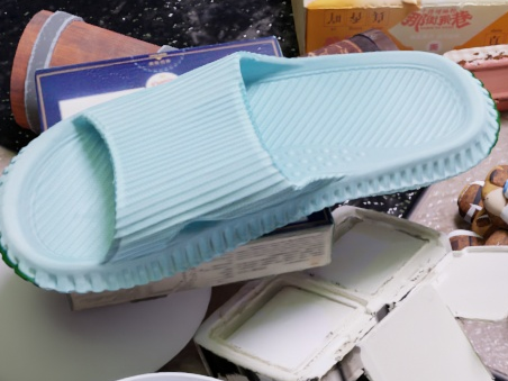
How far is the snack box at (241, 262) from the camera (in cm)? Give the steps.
Edges: (69, 296), (330, 249)
True span ≈ 14.9 cm
Apparent span = √((330 - 69)² + (296 - 249)²) = 265 px
Focal length ≈ 1030 px
Depth = focal length × true span / apparent span = 1030 × 14.9 / 265 = 57.9 cm
